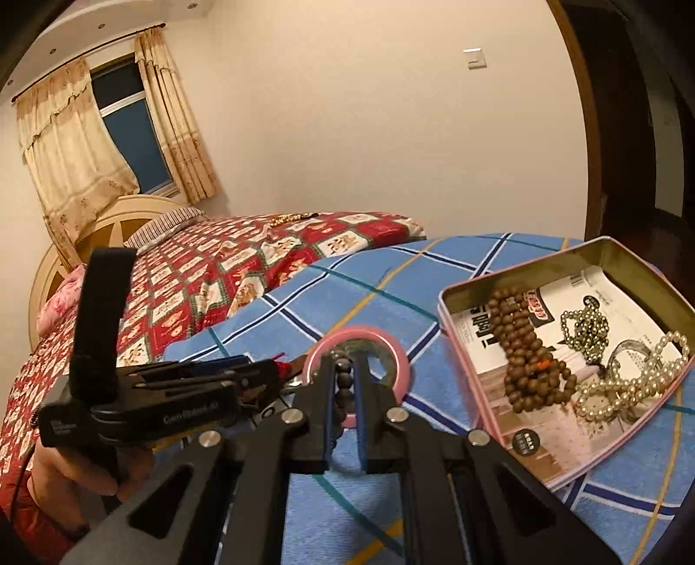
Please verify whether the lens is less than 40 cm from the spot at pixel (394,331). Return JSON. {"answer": true}
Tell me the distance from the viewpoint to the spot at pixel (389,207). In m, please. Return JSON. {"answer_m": 1.488}
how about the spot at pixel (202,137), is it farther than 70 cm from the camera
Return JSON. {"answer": true}
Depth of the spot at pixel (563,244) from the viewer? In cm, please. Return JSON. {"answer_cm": 22.5}
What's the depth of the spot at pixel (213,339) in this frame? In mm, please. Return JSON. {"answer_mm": 269}
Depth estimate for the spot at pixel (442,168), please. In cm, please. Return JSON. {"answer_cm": 111.9}
